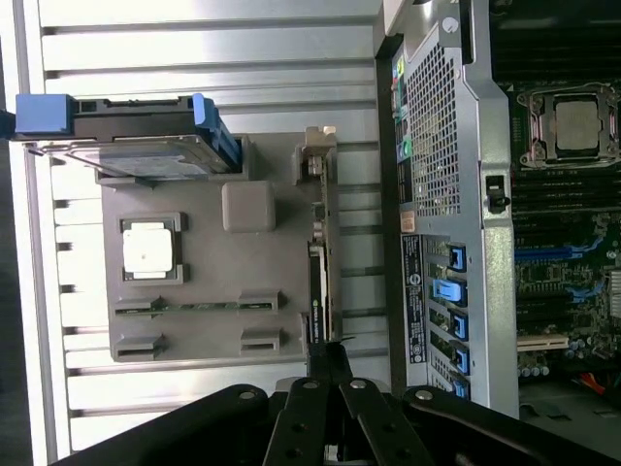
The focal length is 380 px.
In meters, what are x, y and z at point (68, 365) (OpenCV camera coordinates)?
(-0.232, 0.123, 0.364)

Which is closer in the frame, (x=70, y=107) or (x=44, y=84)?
(x=70, y=107)

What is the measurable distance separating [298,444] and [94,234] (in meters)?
0.351

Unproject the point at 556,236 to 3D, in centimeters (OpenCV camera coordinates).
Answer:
(23.1, -0.1, 35.5)

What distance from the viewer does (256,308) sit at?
334 mm

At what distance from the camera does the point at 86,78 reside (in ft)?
1.169

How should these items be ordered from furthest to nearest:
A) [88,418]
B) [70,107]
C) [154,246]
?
1. [88,418]
2. [154,246]
3. [70,107]

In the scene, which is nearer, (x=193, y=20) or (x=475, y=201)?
(x=475, y=201)

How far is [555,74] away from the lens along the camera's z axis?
34.8cm

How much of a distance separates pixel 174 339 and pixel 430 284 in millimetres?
242

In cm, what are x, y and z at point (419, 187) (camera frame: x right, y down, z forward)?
(8.6, -3.8, 29.7)

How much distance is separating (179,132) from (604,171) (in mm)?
375

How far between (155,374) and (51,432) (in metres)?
0.113

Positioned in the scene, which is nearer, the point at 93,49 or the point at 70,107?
the point at 70,107

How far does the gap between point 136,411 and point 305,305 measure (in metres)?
0.195

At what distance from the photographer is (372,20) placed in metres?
0.361

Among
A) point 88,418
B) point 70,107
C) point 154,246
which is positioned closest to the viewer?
point 70,107

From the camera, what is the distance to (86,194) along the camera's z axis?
359 millimetres

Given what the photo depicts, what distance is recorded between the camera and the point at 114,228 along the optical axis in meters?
0.352

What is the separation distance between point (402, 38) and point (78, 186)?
12.61 inches

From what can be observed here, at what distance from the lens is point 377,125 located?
352 millimetres

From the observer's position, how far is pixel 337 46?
1.187 ft

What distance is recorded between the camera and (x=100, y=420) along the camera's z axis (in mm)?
367
